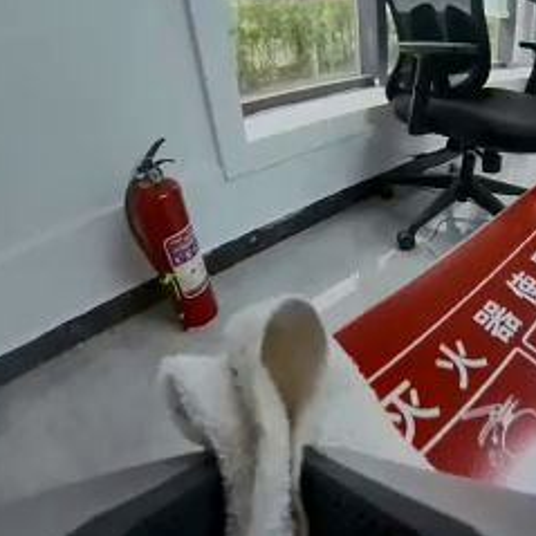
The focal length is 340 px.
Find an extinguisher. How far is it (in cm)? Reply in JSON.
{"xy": [158, 220], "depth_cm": 73.8}
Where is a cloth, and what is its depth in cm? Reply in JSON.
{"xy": [238, 407], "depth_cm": 9.4}
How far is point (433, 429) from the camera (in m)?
0.13
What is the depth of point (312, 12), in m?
1.20
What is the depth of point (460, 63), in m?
1.02
